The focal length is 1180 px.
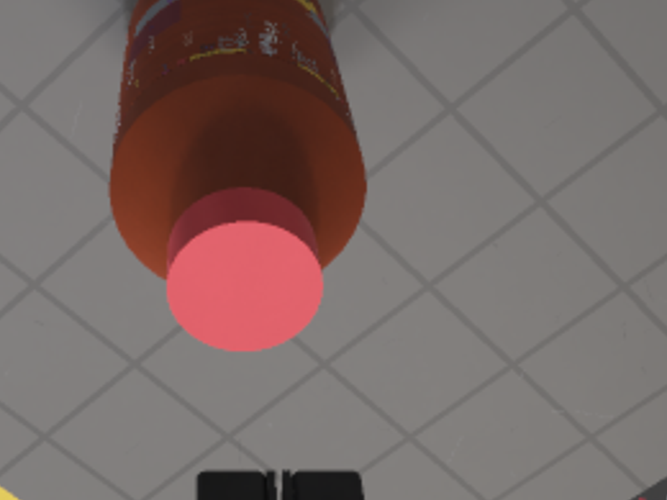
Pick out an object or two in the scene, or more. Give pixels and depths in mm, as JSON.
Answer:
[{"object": "bottle", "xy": [234, 147], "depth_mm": 235}]

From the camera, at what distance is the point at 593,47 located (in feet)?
1.119

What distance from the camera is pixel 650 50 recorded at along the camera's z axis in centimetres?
34.3

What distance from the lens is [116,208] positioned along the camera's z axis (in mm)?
254

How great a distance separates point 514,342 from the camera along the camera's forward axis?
0.395 meters
